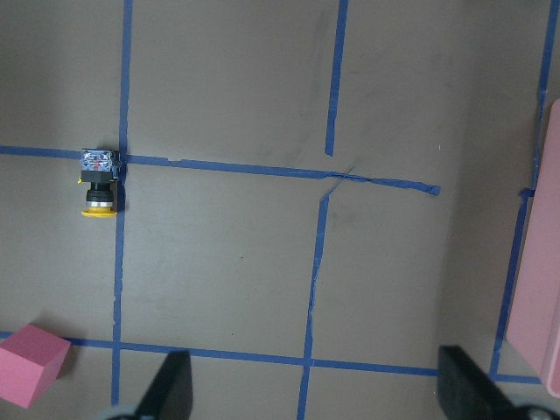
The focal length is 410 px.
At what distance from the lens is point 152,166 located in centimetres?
48.3

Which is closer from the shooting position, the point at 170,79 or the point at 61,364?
the point at 170,79

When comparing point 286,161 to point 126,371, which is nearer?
point 286,161

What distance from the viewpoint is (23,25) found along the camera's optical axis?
0.462 m

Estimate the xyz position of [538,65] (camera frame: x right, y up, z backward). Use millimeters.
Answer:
(292, 166, -458)

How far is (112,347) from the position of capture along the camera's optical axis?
1.689ft

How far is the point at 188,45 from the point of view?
462 millimetres

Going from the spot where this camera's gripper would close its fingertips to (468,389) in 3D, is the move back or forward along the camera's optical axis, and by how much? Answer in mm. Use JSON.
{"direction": "back", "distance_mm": 39}

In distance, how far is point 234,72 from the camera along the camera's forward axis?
46.5cm

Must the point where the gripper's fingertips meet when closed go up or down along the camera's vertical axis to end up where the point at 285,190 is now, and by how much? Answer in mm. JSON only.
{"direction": "up", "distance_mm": 83}

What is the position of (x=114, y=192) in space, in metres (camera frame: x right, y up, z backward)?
(-0.200, 0.022, -0.487)

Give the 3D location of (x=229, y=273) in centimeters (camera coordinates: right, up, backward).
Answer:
(-6.3, -7.6, -49.9)

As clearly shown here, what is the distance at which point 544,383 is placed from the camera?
1.345ft

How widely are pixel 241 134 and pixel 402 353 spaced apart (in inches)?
13.17

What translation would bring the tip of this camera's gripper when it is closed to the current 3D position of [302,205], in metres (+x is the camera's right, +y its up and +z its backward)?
(0.013, 0.065, -0.325)

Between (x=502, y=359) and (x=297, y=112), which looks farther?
(x=502, y=359)

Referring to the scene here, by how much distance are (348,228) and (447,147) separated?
14.8 centimetres

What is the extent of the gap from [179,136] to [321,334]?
0.973ft

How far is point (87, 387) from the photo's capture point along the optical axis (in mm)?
524

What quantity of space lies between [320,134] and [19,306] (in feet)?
1.419

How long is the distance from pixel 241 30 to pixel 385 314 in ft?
1.240

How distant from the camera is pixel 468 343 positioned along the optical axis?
506mm

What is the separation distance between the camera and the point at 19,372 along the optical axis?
456mm

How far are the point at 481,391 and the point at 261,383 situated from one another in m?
0.445

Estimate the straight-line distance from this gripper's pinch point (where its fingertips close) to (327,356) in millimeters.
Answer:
375
